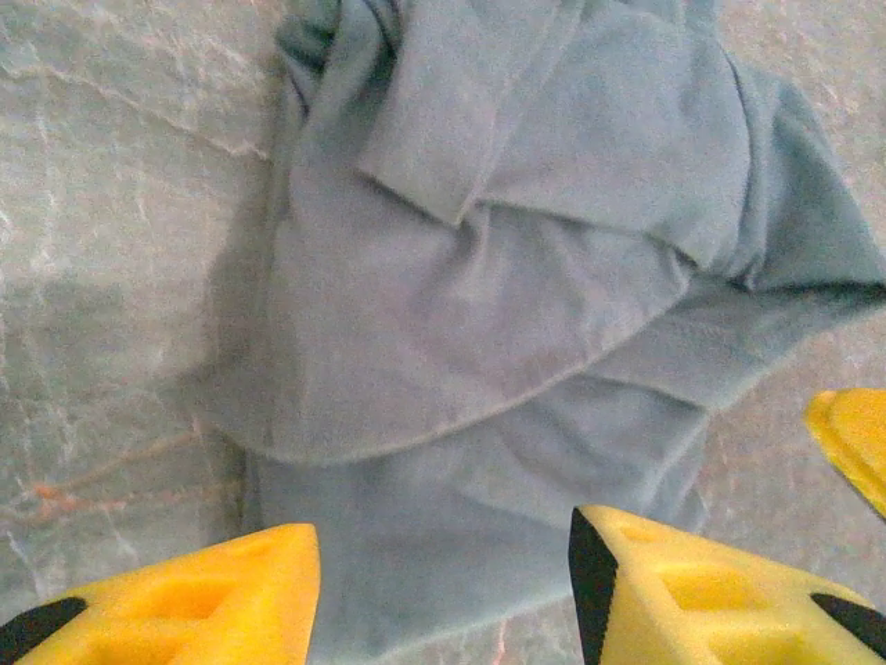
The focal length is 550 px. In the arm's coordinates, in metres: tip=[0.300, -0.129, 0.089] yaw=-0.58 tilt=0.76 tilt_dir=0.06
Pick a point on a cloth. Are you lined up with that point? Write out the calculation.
Cloth: pixel (561, 222)
Spot straight below the gripper: (294, 459)
Error right in the picture ≈ 0.075 m
Error up in the picture ≈ 0.067 m
Picture right, in the arm's axes = (cos(yaw), sin(yaw)) = (cos(-0.58), sin(-0.58)) = (0.836, -0.548)
Picture up, in the arm's axes = (-sin(yaw), cos(yaw)) = (0.548, 0.836)
Move = error right × picture right + error up × picture up = 0.075 × (0.836, -0.548) + 0.067 × (0.548, 0.836) = (0.099, 0.015) m
New position = tip + move = (0.300, -0.129) + (0.099, 0.015) = (0.399, -0.114) m
Length of the move = √(0.099² + 0.015²) = 0.100 m
Lined up (within 0.02 m)? 0.100 ≥ 0.02, so no
